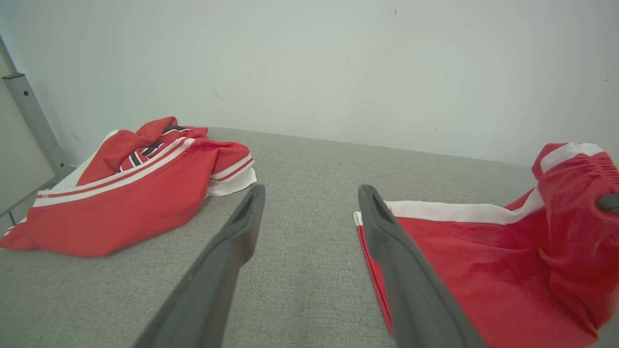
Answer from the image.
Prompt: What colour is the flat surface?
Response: Grey

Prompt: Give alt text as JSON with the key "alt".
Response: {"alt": "Gripper fingers above a grey surface with red and white cloth items on the left and right"}

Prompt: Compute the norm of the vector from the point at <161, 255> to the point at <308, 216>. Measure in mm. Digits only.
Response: 143

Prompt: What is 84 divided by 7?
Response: 12

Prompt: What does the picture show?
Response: Two red pieces of fabric with white trim lie on a flat grey surface in front of a pale wall, with two dark gripper fingers reaching in from the bottom.

